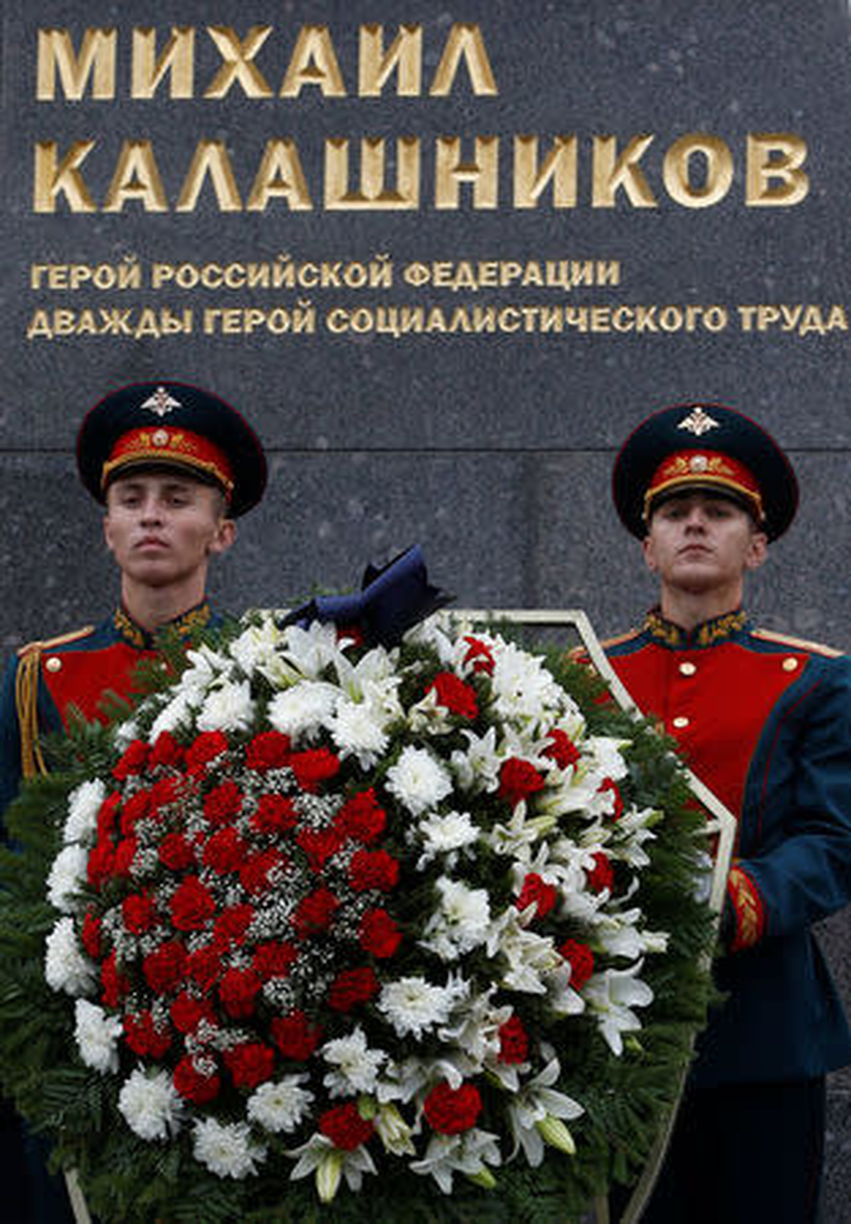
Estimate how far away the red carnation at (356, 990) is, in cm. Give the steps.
Edges: (329, 989), (379, 989)
True span ~ 6.8 cm
Span in pixels = 379 - 329 = 50 px
Focal length ~ 3230 px
Distance from the camera = focal length * true span / span in pixels = 3230 * 6.8 / 50 = 439.3 cm
